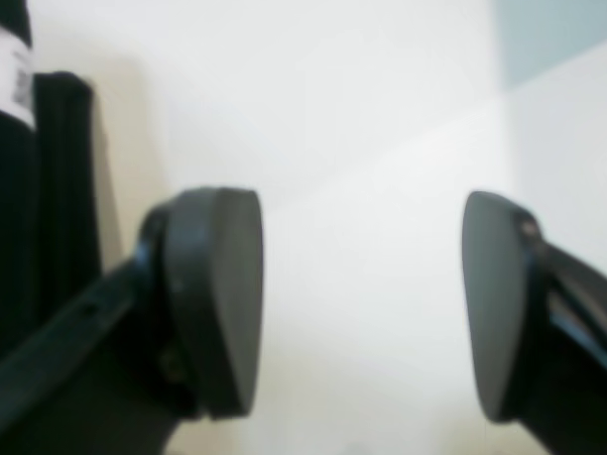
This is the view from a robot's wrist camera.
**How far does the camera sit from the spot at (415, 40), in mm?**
238 mm

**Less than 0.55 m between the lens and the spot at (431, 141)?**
Yes

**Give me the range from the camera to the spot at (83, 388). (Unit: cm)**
7.3 cm

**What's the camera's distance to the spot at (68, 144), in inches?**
7.9 in

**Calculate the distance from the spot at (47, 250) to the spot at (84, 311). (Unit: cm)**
10.4 cm

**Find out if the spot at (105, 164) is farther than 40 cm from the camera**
No

